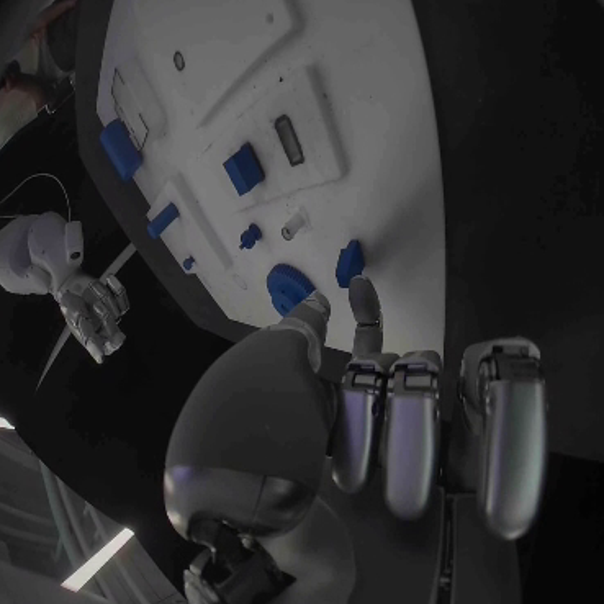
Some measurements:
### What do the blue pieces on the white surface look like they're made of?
plastic

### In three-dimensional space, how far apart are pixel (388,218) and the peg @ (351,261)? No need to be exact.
0.03 meters

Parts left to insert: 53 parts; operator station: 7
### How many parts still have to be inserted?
53 parts

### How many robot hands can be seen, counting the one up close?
two

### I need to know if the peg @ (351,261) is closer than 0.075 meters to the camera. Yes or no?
No

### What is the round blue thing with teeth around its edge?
gear

